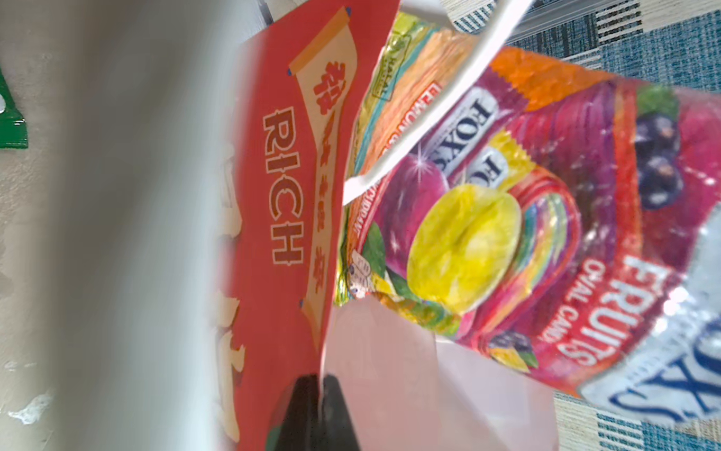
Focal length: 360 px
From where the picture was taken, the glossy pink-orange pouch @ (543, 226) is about 12 centimetres away.
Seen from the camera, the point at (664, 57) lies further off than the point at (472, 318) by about 51 centimetres.
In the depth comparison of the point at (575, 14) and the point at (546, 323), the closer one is the point at (546, 323).
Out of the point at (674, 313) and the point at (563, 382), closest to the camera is the point at (674, 313).
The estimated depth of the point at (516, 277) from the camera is 12 centimetres.
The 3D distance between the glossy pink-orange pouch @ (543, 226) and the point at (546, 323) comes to 3 centimetres.
